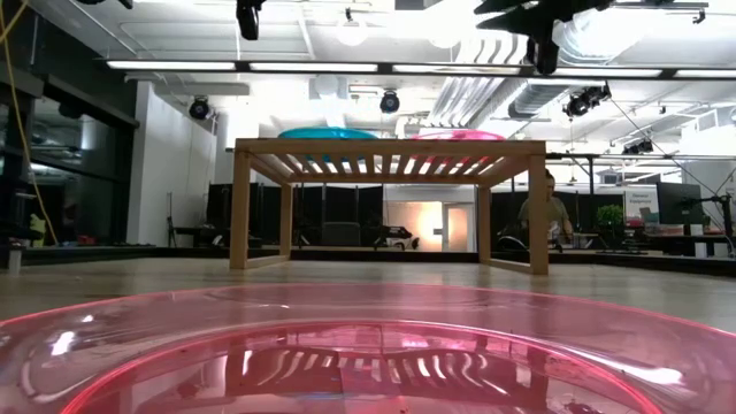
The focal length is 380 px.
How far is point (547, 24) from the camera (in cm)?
46.1
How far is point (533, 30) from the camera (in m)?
0.445
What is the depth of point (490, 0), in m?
0.442
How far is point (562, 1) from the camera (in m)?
0.440
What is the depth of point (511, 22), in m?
0.443
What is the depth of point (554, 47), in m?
0.465
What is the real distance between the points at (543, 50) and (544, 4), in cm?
5.9
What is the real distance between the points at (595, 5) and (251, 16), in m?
0.408
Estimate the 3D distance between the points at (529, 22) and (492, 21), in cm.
4.1
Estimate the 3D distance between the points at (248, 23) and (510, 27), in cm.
31.8
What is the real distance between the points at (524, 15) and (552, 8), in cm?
3.0
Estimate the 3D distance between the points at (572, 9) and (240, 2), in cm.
38.6
